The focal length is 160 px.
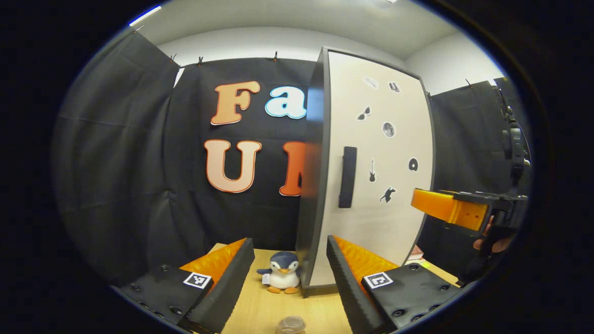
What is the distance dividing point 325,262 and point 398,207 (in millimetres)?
265

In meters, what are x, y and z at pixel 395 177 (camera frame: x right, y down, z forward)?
(0.260, 0.030, 0.368)

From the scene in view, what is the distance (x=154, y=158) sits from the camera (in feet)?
2.07

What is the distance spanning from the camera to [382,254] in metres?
0.38

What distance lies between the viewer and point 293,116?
84.7 centimetres

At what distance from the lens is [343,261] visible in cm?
9.5

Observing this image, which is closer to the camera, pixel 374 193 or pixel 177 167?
pixel 374 193

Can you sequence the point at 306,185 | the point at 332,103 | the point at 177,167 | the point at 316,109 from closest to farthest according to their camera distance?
the point at 332,103
the point at 316,109
the point at 306,185
the point at 177,167

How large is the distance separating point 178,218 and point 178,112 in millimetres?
727

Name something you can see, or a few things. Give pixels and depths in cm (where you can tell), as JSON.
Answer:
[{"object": "bottle", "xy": [290, 327]}, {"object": "penguin toy", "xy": [281, 271], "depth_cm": 42.8}, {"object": "wooden table", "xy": [265, 311]}]

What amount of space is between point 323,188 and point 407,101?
0.40m

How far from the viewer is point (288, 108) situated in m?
0.85

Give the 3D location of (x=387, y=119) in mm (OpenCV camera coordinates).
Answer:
(240, -141, 362)

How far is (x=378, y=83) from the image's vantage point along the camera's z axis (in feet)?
1.18

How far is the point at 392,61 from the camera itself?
109.8 cm

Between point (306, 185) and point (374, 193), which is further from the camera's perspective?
point (306, 185)

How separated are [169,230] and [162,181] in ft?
1.10

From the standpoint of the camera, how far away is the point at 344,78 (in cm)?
35.3
